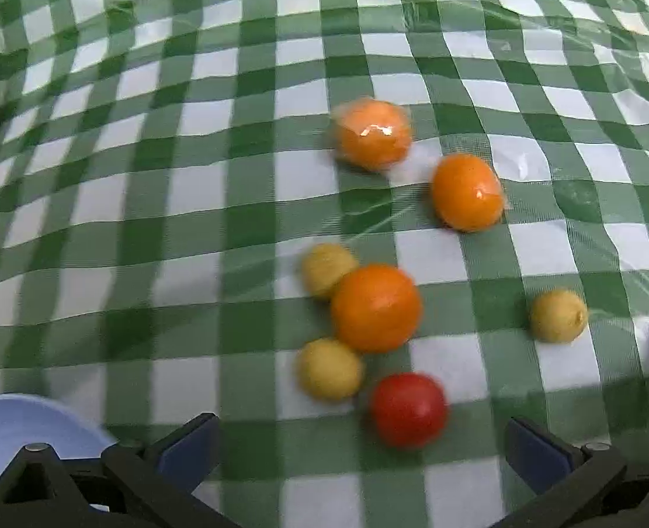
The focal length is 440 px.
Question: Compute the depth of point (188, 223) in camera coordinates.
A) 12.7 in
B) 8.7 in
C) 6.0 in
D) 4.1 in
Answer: B)

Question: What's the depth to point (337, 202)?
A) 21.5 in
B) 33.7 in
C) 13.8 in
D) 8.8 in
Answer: D)

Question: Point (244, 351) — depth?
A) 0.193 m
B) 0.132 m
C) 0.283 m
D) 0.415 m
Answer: A)

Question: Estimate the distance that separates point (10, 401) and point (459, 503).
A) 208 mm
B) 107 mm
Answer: A)

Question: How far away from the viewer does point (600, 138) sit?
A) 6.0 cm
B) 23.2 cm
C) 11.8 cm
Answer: B)

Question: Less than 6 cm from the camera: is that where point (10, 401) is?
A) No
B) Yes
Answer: A)

